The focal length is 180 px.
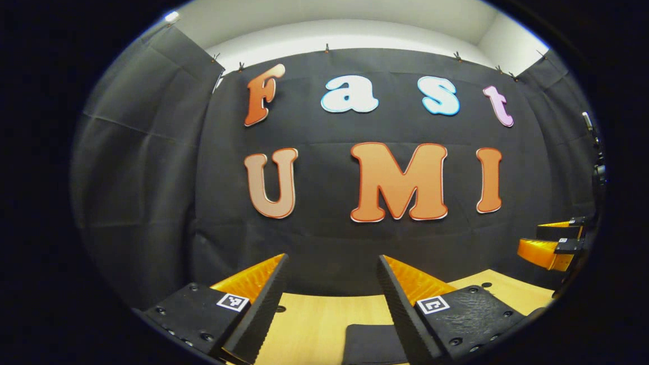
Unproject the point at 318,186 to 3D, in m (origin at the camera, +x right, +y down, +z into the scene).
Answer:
(-0.017, 0.014, 0.498)

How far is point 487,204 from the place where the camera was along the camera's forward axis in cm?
38.6

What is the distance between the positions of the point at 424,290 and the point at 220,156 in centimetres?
74.9

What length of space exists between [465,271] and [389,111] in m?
0.661

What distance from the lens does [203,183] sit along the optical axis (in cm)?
62.7

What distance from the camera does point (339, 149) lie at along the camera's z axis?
0.491 m

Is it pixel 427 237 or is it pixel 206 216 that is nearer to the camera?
pixel 427 237

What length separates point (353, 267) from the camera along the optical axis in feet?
1.524

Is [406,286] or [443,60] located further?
[443,60]

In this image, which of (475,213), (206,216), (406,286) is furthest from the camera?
(206,216)

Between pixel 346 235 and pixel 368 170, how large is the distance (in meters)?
0.211

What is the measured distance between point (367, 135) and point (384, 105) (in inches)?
5.19

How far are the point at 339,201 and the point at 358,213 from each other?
0.211 feet

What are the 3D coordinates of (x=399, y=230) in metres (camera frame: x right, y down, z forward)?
(0.208, 0.155, 0.456)

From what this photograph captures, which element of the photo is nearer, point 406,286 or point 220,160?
point 406,286

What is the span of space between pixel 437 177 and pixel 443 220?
147 mm

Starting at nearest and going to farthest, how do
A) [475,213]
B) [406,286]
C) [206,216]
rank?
[406,286] < [475,213] < [206,216]

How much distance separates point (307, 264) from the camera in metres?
0.476

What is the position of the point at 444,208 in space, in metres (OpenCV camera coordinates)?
(0.351, 0.088, 0.438)

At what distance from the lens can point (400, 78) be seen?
47.7 centimetres

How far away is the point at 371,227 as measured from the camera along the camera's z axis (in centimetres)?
46.4

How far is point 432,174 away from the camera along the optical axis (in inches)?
17.58

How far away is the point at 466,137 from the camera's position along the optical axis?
1.443 ft
